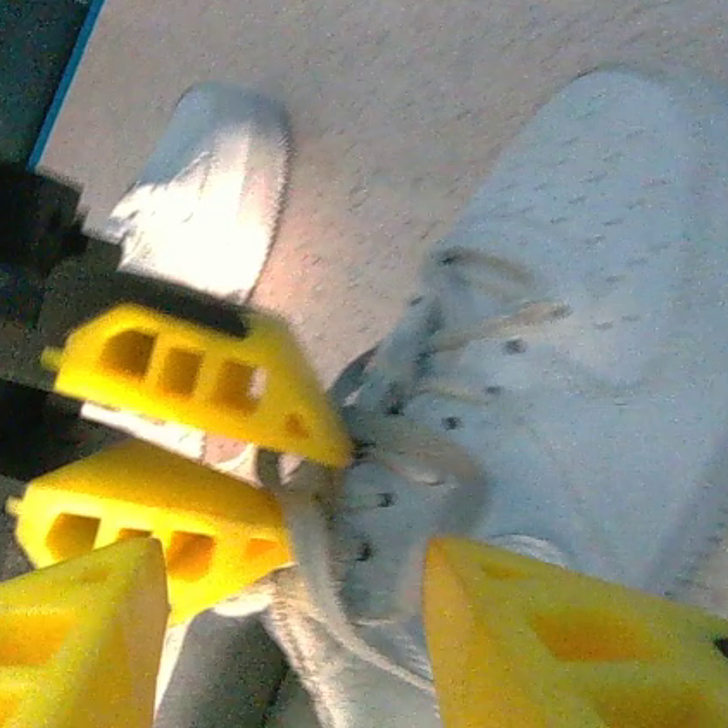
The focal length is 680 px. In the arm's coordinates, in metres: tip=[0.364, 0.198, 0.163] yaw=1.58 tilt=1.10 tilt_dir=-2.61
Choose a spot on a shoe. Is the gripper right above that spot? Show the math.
Shoe: at (601, 280)
Where the gripper would land: (664, 594)
Offset right in the image ~ 0.020 m (as if seen from straight overhead; perspective puts the point's pixel left of the landing spot)
Offset up in the image ~ 0.071 m
Image right, in the arm's axes = (cos(yaw), sin(yaw)) = (cos(1.58), sin(1.58)) = (-0.009, 1.000)
Image up, in the arm's axes = (-sin(yaw), cos(yaw)) = (-1.000, -0.009)
Move = offset right * image right + offset up * image up = 0.020 * (-0.009, 1.000) + 0.071 * (-1.000, -0.009) = (-0.071, 0.019) m
New position = tip + move = (0.364, 0.198) + (-0.071, 0.019) = (0.293, 0.217) m
Distance to move = sqrt((-0.071)**2 + 0.019**2) = 0.073 m
Lined up (within 0.02 m)? 0.073 >= 0.02, so no
